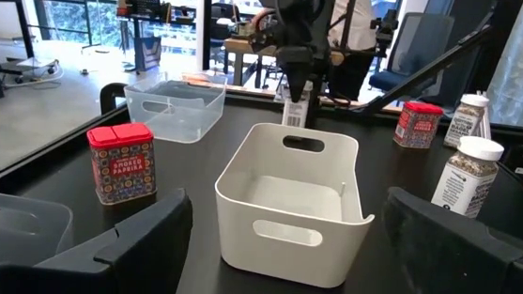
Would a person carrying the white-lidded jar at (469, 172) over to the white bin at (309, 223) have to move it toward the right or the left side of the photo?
left
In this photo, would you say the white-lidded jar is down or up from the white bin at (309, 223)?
up
